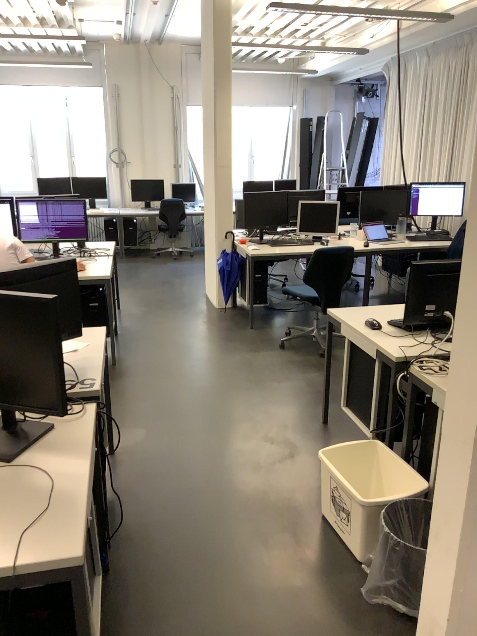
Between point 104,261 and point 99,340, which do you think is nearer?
point 99,340

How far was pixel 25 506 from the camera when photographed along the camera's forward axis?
1.33 meters

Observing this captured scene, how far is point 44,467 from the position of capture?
1.50 meters

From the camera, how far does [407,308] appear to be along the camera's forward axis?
2676mm

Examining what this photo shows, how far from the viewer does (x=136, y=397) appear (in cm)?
357

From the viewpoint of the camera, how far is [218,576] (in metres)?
2.06

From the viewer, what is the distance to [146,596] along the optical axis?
6.45 feet

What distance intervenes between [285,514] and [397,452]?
24.3 inches

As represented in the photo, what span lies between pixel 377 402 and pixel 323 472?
0.52 metres

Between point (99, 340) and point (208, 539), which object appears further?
point (99, 340)

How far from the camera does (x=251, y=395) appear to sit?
3.64 m

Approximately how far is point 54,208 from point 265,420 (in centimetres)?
259

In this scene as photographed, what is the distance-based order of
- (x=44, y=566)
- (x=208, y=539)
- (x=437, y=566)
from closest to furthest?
(x=44, y=566) < (x=437, y=566) < (x=208, y=539)

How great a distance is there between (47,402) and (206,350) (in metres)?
2.93

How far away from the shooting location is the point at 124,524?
234 cm

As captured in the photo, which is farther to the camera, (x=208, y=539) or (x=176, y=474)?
(x=176, y=474)

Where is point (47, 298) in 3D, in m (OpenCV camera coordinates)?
(-0.53, -0.04, 1.46)

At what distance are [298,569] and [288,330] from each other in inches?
107

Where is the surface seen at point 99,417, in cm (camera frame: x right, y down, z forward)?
(-47, 36, 179)

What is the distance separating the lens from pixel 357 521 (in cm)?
211

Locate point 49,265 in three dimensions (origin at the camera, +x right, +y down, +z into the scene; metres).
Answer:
(-0.79, -0.19, 2.23)

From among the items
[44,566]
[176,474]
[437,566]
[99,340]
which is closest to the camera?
[44,566]

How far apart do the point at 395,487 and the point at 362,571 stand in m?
0.36
